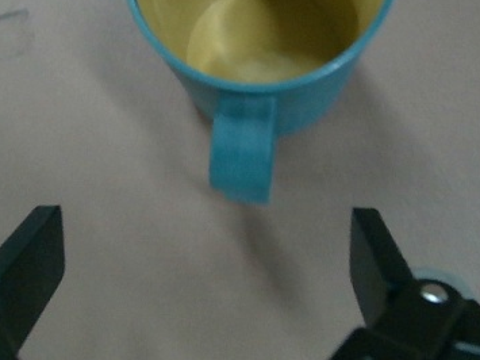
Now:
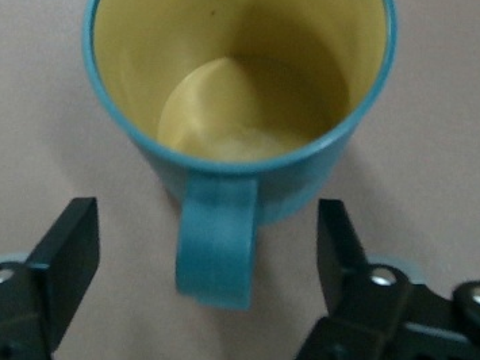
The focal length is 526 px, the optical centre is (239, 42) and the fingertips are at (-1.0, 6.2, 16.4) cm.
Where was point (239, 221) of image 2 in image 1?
[262, 129]
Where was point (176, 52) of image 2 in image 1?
out of view
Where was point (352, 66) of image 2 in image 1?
out of view
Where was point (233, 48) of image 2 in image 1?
out of view
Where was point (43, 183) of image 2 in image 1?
[87, 102]
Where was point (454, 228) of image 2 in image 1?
[451, 138]
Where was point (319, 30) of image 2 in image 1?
out of view
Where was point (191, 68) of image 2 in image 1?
out of view
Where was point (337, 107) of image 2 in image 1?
[347, 32]
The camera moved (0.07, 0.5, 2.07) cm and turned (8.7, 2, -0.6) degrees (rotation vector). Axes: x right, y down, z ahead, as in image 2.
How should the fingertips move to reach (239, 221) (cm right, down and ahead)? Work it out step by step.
In image 1: (262, 129)
Lens distortion: small
With the camera's turn undone = (262, 129) rotated by (-8.7, -2, 0.6) degrees = (243, 214)
Disparity in y = 214 − 221 = -7 px, too small to triangulate
Estimated depth ≈ 11.9 cm
Right of the camera = (x − centre x) × depth ÷ focal length = (239 − 239) × 11.9 ÷ 526 = 0.0 cm
Down from the camera = (y − centre y) × depth ÷ focal length = (221 − 42) × 11.9 ÷ 526 = 4.0 cm
From the fingertips = (right, down, depth) − fingertips = (0.0, 4.0, 11.9) − (-1.0, 6.2, 16.4) = (1.0, -2.2, -4.5) cm
Would closing now pinch that exact spot? no
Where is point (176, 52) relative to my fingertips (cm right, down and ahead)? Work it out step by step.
In image 1: out of view, so can't triangulate
Estimated depth ≈ 20.8 cm
Right of the camera = (x − centre x) × depth ÷ focal length = (176 − 239) × 20.8 ÷ 526 = -2.5 cm
Down from the camera = (y − centre y) × depth ÷ focal length = (52 − 42) × 20.8 ÷ 526 = 0.4 cm
From the fingertips = (right, down, depth) − fingertips = (-2.5, 0.4, 20.8) − (-1.0, 6.2, 16.4) = (-1.5, -5.8, 4.4) cm
Would closing now pinch that exact spot? no
